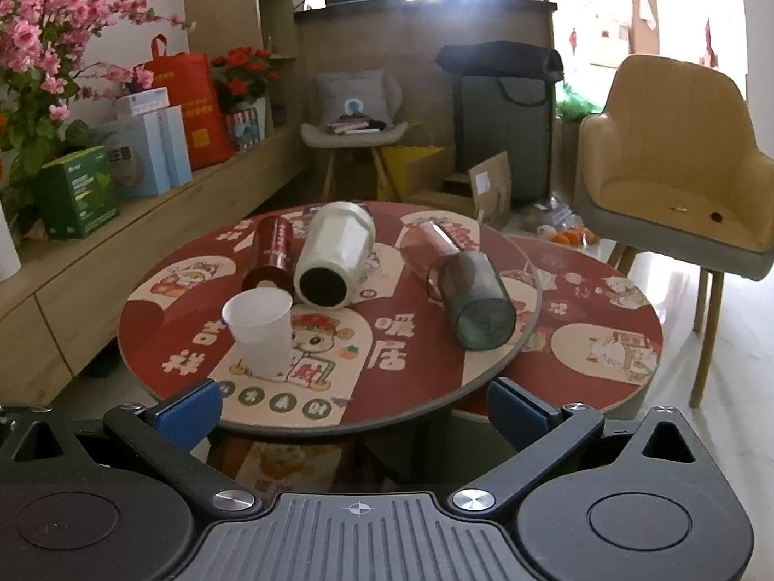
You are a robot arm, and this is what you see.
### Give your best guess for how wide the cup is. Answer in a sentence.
The width across the cup works out to 55 mm.

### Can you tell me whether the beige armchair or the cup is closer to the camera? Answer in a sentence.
The nearer to the camera, of the beige armchair and the cup, is the cup.

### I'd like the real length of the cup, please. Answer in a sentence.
The length of the cup is about 86 mm.

